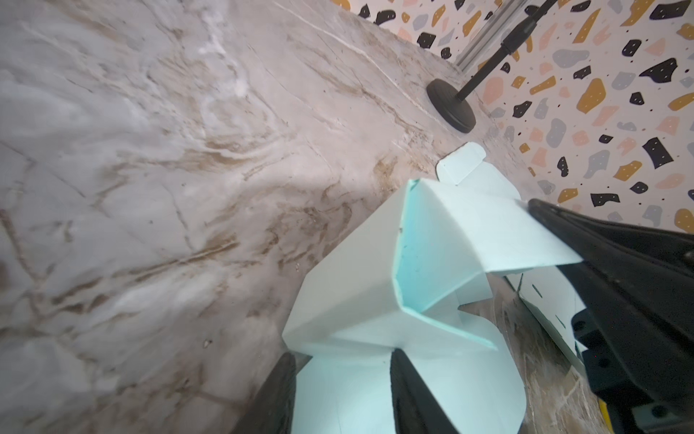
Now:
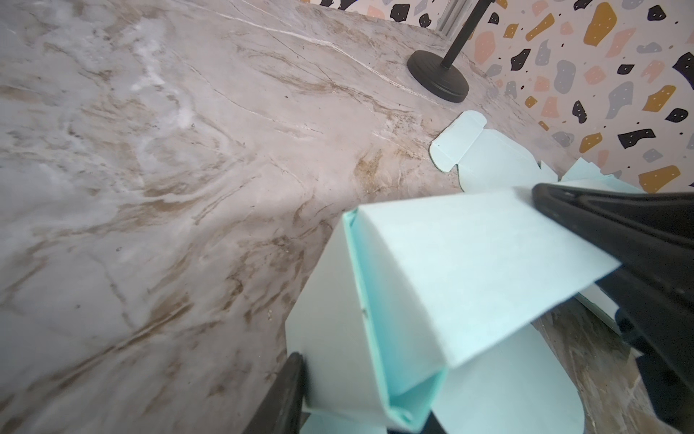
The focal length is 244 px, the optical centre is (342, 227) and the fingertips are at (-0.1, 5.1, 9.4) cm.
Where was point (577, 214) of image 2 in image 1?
[558, 221]
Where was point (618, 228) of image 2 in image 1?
[584, 233]
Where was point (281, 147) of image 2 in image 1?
[317, 134]
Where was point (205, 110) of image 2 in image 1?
[258, 85]
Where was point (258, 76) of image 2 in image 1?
[302, 66]
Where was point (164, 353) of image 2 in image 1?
[215, 275]
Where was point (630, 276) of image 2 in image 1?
[587, 269]
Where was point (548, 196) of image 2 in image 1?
[539, 207]
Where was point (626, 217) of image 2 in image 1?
[590, 229]
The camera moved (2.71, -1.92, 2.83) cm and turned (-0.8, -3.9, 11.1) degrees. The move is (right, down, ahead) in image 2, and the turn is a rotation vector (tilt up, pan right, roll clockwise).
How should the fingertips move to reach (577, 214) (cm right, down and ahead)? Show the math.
Match in image 1: (558, 221)
Lens distortion: small
Without the rotation = (558, 221) rotated by (0.8, 3.9, -11.1) degrees = (584, 171)
Shift in y = 171 - 214 = -43 px
Pixels from centre = 171 - 227 = -56 px
Depth = (focal length · move down - pixels from centre · move ahead) / shift = (244 · (-1.92) - (-56) · 2.83) / (-43) = (-468.48 - (-158.48)) / (-43) = -310 / (-43) = 7.2 cm
Right of the camera = (x - centre x) · depth / focal length = (577 - 342) · 7.2 / 244 = 6.9 cm
Down from the camera = (y - centre y) · depth / focal length = (214 - 227) · 7.2 / 244 = -0.4 cm
From the fingertips = (right, down, depth) - fingertips = (6.9, -0.4, 7.2) - (-0.1, 5.1, 9.4) = (7.0, -5.5, -2.2) cm
Would the fingertips close on that exact spot? no
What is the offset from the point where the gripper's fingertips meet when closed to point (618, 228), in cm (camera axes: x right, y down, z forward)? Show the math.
Match in image 1: (584, 233)
Lens distortion: small
Without the rotation = (584, 233) rotated by (0.8, 3.9, -11.1) degrees = (616, 178)
Shift in y = 178 - 228 = -50 px
Pixels from centre = 178 - 227 = -49 px
Depth = (focal length · move down - pixels from centre · move ahead) / shift = (244 · (-1.92) - (-49) · 2.83) / (-50) = (-468.48 - (-138.67)) / (-50) = -329.81 / (-50) = 6.6 cm
Right of the camera = (x - centre x) · depth / focal length = (618 - 342) · 6.6 / 244 = 7.5 cm
Down from the camera = (y - centre y) · depth / focal length = (228 - 227) · 6.6 / 244 = 0.0 cm
From the fingertips = (right, down, depth) - fingertips = (7.5, 0.0, 6.6) - (-0.1, 5.1, 9.4) = (7.6, -5.1, -2.8) cm
Would the fingertips close on that exact spot? no
